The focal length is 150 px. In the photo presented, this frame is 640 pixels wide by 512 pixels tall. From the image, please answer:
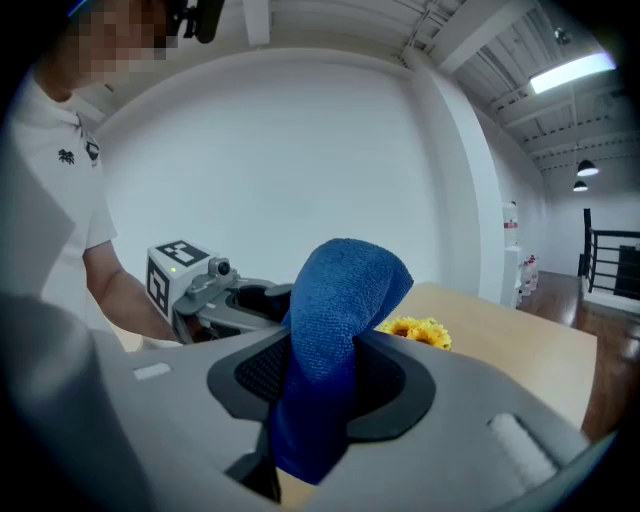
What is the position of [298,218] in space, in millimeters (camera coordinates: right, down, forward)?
(-116, -177, 737)

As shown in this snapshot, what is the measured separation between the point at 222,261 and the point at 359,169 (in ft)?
2.81

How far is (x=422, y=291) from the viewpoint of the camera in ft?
2.66

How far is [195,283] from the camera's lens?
137 mm

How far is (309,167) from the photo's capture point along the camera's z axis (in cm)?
72.7

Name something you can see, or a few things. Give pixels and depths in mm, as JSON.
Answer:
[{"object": "blue cloth", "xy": [335, 329], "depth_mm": 80}]

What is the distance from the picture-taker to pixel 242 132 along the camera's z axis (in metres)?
0.63

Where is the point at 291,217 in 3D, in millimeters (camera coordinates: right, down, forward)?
(-150, -181, 730)

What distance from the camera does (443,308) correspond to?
58.1 cm

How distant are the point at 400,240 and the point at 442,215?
46.6 centimetres

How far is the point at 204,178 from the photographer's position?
24.17 inches

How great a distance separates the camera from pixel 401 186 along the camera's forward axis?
84.8cm

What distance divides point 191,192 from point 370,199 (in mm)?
973

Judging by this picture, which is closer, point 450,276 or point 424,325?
point 424,325

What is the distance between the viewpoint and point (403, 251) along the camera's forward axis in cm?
88.1

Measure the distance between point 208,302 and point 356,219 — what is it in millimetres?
775

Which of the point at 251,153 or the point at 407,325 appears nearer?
the point at 407,325

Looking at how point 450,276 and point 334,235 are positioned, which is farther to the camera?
point 450,276
